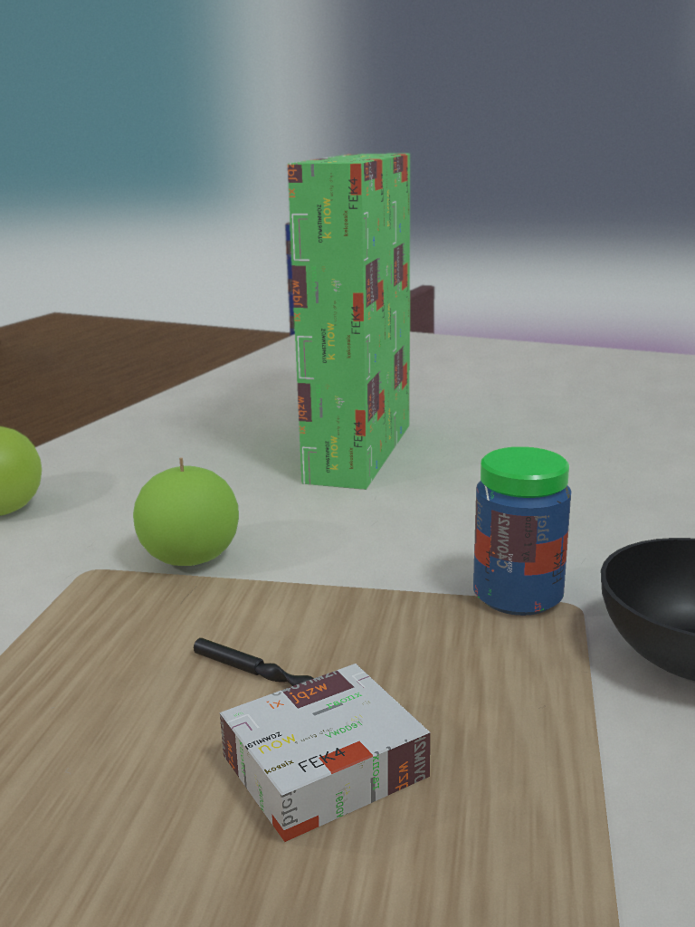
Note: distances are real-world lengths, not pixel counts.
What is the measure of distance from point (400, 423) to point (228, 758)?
50.6 cm

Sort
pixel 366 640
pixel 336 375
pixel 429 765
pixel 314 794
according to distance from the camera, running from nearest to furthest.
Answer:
pixel 314 794 → pixel 429 765 → pixel 366 640 → pixel 336 375

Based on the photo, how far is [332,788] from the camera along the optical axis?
1.343 ft

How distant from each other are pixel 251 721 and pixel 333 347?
38.6 centimetres

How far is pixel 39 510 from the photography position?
767 millimetres

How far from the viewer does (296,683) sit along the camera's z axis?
0.509 meters

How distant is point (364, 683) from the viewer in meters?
0.470

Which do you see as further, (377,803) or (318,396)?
(318,396)

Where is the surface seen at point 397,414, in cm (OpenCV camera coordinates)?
(5.0, -5.0, 89.1)

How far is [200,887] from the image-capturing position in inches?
15.03

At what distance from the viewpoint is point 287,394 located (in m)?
1.077

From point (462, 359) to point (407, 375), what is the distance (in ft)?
1.008

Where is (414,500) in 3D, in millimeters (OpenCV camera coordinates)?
(58, 32, 768)

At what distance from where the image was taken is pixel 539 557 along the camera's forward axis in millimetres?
563

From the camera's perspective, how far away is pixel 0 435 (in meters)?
0.734

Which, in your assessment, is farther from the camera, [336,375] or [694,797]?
[336,375]

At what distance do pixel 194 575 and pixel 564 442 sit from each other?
1.396 feet
